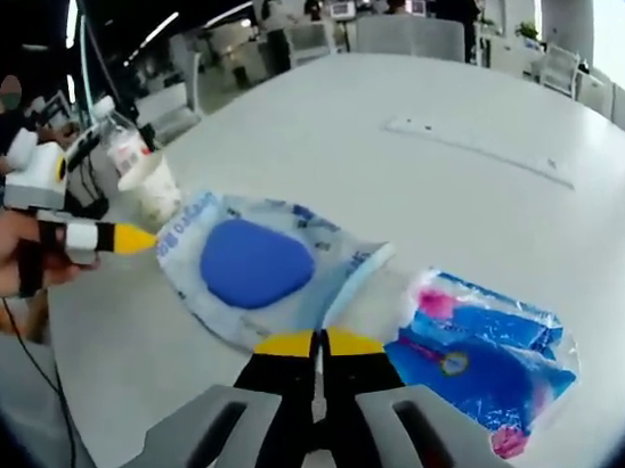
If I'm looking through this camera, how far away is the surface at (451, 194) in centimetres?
20.8 cm
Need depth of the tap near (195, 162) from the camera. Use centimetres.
No tap in view
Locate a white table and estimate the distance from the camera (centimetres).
(425, 194), 21.4 cm
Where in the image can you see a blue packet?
(483, 359)
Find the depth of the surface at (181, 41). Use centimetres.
291.0 cm
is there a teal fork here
No
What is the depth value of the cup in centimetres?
20.3 cm
